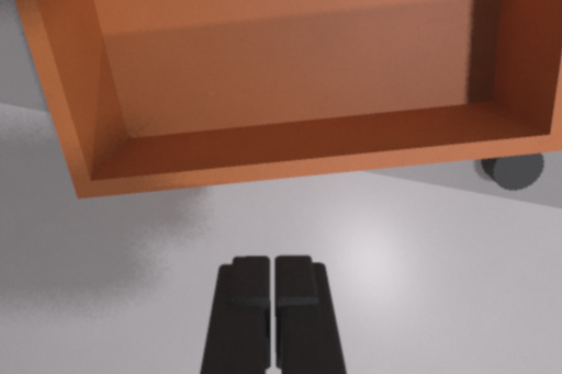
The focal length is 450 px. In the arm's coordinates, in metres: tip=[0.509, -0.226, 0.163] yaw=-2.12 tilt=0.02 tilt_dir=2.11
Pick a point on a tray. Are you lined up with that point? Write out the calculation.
Tray: at (295, 10)
Going straight down, the gripper lands at: (272, 152)
Offset right in the image ≈ 0.009 m
Offset up in the image ≈ 0.057 m
Image right, in the arm's axes = (cos(yaw), sin(yaw)) = (cos(-2.12), sin(-2.12)) = (-0.522, -0.853)
Image up, in the arm's axes = (-sin(yaw), cos(yaw)) = (0.853, -0.522)
Move = offset right * image right + offset up * image up = 0.009 * (-0.522, -0.853) + 0.057 * (0.853, -0.522) = (0.044, -0.037) m
Goal = tip + move = (0.509, -0.226) + (0.044, -0.037) = (0.553, -0.263) m
Distance to move = sqrt(0.044^2 + (-0.037)^2) = 0.057 m
Lined up (within 0.02 m)? 0.057 >= 0.02, so no
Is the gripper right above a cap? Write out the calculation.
Cap: at (514, 170)
Going straight down, the gripper lands at: (272, 152)
Offset right in the image ≈ 0.099 m
Offset up in the image ≈ -0.004 m
Image right, in the arm's axes = (cos(yaw), sin(yaw)) = (cos(-2.12), sin(-2.12)) = (-0.522, -0.853)
Image up, in the arm's axes = (-sin(yaw), cos(yaw)) = (0.853, -0.522)
Move = offset right * image right + offset up * image up = 0.099 * (-0.522, -0.853) + (-0.004) * (0.853, -0.522) = (-0.055, -0.082) m
Goal = tip + move = (0.509, -0.226) + (-0.055, -0.082) = (0.454, -0.308) m
Distance to move = sqrt((-0.055)^2 + (-0.082)^2) = 0.099 m
Lined up (within 0.02 m)? 0.099 >= 0.02, so no
